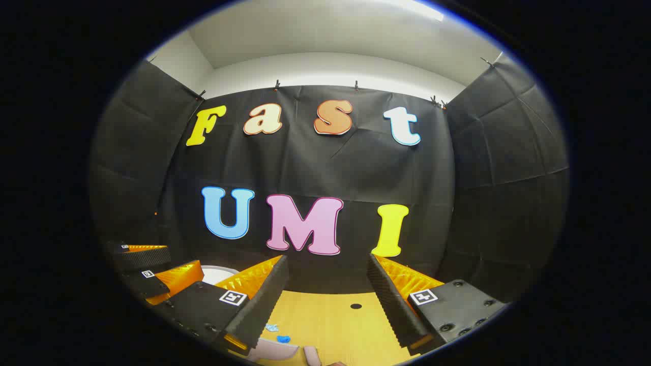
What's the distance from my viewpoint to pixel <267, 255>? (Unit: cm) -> 76.5
